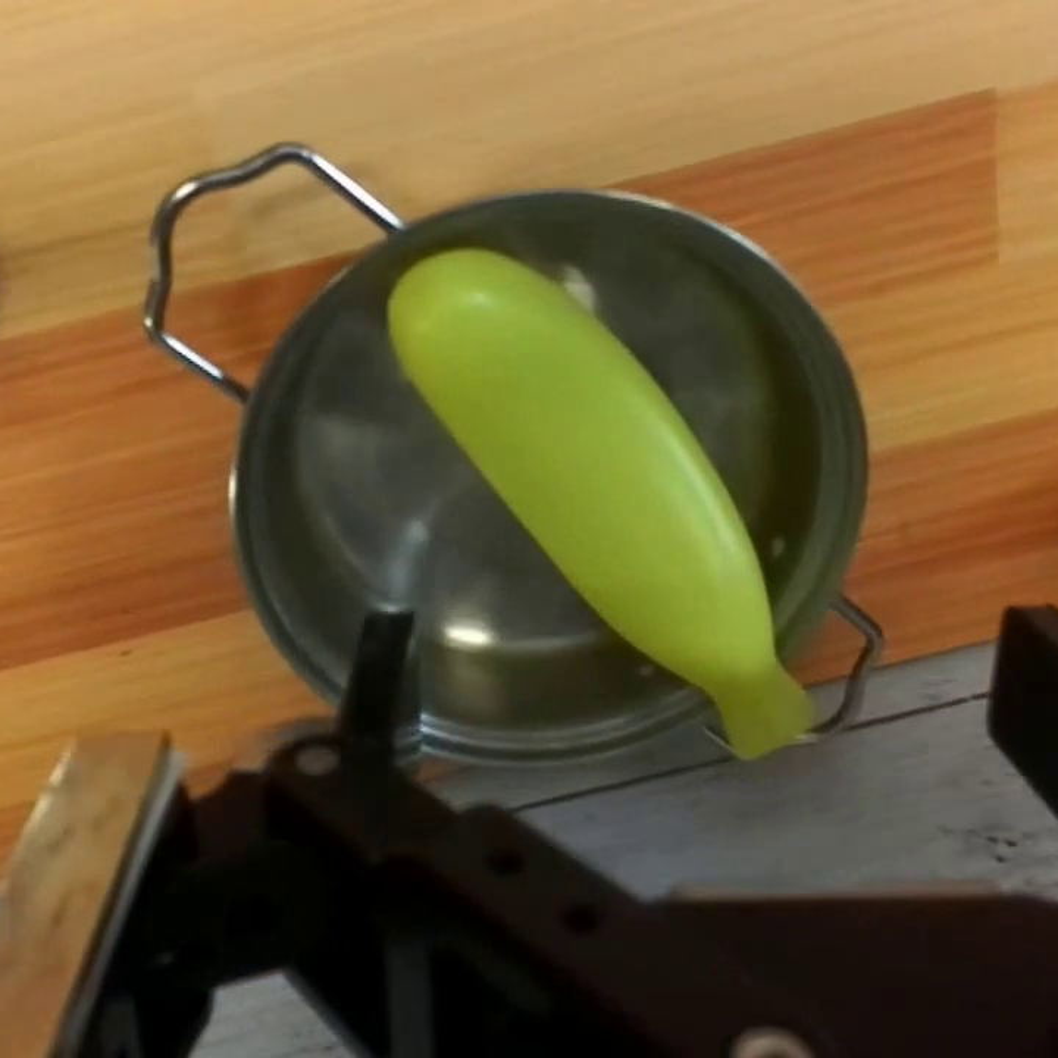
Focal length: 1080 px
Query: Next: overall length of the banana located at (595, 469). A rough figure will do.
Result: 0.10 metres or so.
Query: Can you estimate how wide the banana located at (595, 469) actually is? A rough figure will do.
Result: 0.03 metres
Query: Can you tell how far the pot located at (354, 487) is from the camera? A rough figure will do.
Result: Maybe 0.19 metres.
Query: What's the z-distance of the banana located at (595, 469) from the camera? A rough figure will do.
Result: Close to 0.17 metres.
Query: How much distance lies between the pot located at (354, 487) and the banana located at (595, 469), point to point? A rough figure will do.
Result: They're about 0.05 metres apart.
